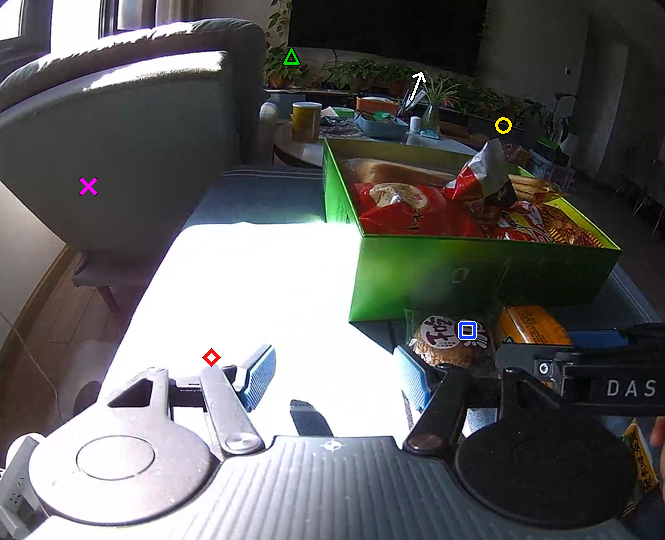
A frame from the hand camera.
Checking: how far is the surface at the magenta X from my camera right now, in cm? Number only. 42.4
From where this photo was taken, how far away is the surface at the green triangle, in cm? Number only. 178.9
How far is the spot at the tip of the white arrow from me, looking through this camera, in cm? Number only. 207.0
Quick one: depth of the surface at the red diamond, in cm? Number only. 17.2
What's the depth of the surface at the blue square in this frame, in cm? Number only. 17.3
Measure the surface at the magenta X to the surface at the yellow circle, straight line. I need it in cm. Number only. 286.8
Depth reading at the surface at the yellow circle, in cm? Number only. 217.7
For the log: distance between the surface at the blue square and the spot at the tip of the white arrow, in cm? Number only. 263.6
